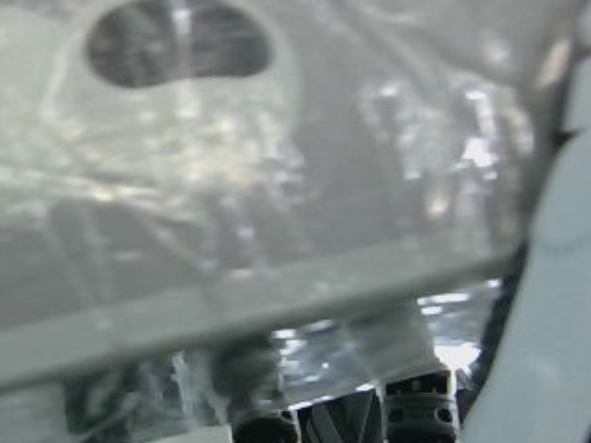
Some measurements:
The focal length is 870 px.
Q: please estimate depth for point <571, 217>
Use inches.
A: ~4.0 inches
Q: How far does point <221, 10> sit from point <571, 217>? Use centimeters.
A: ~5.8 centimeters
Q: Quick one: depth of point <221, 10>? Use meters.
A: ~0.128 meters
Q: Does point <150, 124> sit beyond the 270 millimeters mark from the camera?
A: No
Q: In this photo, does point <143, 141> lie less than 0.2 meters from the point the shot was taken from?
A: Yes
